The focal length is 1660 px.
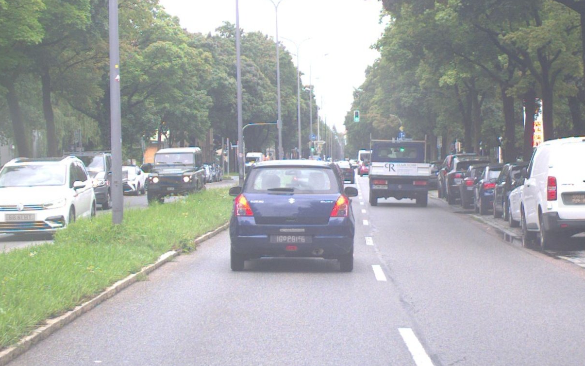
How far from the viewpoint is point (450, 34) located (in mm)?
61183

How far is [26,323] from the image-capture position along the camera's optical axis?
42.8 feet

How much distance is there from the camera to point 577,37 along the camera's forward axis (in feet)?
162

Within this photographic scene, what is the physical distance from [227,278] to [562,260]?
753 cm

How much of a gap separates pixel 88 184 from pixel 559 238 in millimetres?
10333

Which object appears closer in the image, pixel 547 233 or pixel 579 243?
pixel 579 243

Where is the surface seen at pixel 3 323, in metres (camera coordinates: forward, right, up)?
(12.34, -2.15, -1.04)

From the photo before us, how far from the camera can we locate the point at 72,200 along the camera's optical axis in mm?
33421

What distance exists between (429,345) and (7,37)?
44.3m

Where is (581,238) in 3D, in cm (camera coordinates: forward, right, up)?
(2903, 504, -96)

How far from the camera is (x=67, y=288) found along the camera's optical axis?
15631 millimetres

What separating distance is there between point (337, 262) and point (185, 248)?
14.5ft

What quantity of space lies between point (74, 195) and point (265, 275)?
12735 mm

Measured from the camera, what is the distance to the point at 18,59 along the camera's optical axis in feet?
194

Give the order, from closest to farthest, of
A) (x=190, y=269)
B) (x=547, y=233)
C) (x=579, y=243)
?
(x=190, y=269) → (x=579, y=243) → (x=547, y=233)

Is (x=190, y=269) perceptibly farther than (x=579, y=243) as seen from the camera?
No

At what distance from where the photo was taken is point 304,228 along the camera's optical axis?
841 inches

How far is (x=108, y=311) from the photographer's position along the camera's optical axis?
1638 centimetres

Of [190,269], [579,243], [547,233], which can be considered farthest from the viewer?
[547,233]

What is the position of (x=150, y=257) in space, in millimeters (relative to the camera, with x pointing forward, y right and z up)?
(22099, -1893, -983)

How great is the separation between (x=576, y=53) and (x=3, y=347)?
4216 centimetres

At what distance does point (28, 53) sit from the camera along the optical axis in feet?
197
